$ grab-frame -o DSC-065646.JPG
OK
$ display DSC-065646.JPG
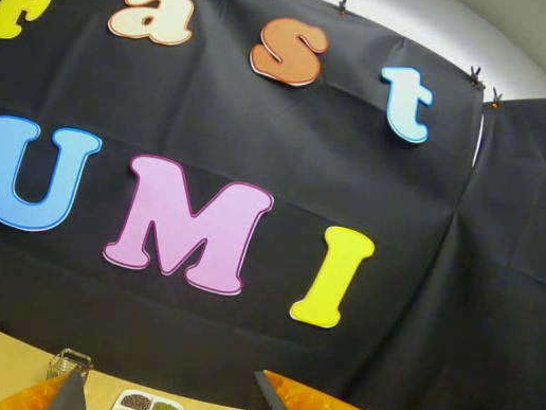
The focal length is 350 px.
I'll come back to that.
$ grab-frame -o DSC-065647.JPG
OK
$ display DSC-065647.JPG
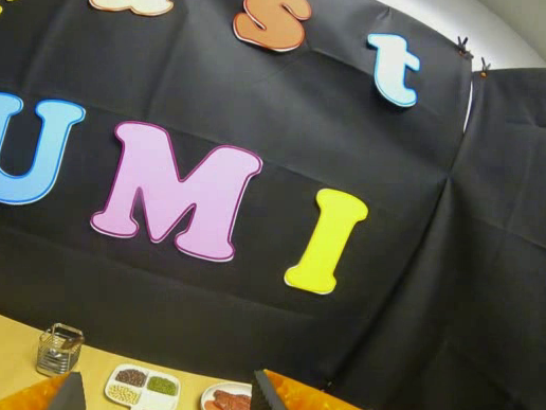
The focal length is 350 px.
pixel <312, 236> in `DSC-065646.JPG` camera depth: 84.6 centimeters
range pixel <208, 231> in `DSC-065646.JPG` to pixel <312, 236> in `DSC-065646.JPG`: 25.6 centimeters
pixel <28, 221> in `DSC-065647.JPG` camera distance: 67.0 centimeters
